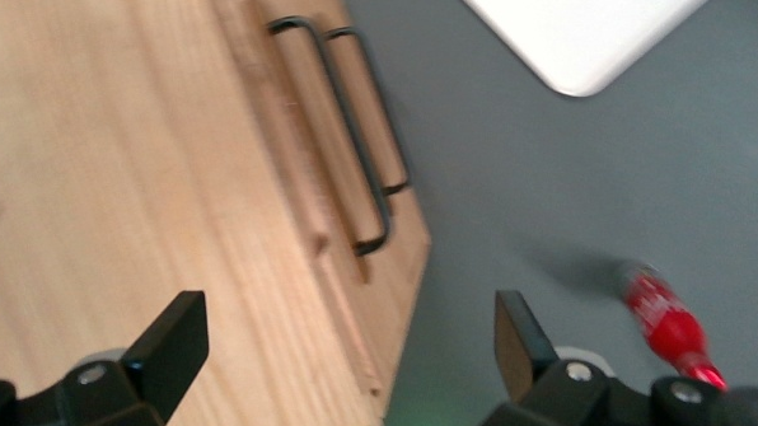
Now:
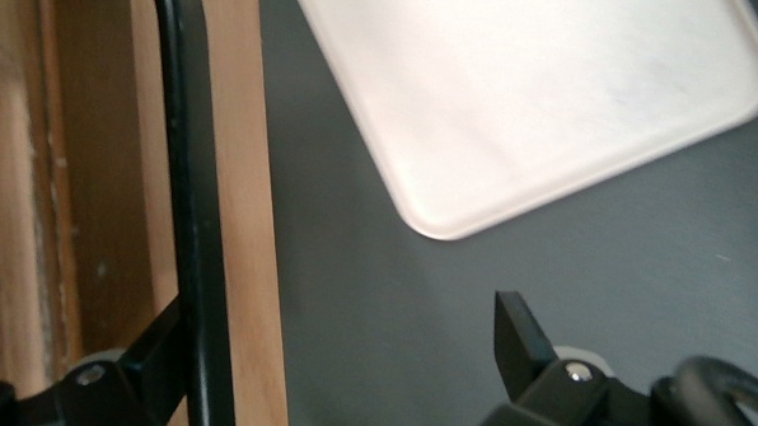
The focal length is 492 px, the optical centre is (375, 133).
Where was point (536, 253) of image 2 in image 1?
[646, 81]
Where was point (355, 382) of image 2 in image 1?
[544, 215]
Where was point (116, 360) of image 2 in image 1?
on the gripper
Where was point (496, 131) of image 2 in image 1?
[596, 9]
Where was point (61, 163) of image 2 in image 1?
moved
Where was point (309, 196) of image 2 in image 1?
[475, 98]
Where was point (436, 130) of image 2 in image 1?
[554, 22]
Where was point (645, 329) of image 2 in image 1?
[733, 105]
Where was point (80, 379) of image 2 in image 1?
on the gripper
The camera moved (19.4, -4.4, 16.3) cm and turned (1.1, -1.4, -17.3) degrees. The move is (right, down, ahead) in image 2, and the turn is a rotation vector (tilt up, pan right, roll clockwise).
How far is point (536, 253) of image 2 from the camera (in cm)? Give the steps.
Same point in image 1: (646, 81)
Lens distortion: small
Corrected for the turn = (646, 81) rotated by (-1.1, 1.4, 17.3) degrees = (664, 176)
Shift in x = 664 − 536 = 128 px
Pixels from centre = 664 − 375 = 289 px
Depth = (focal length × move right − pixels from centre × move ahead) / shift = (492 × 19.4 − 289 × 16.3) / 128 = (9544.8 − 4710.7) / 128 = 4834.1 / 128 = 37.8 cm
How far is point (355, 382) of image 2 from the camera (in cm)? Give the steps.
Same point in image 1: (544, 215)
Lens distortion: small
Corrected for the turn = (544, 215) rotated by (-1.1, 1.4, 17.3) degrees = (524, 274)
Shift in x = 524 − 355 = 169 px
Pixels from centre = 524 − 375 = 149 px
Depth = (focal length × move right − pixels from centre × move ahead) / shift = (492 × 19.4 − 149 × 16.3) / 169 = (9544.8 − 2428.7) / 169 = 7116.1 / 169 = 42.1 cm
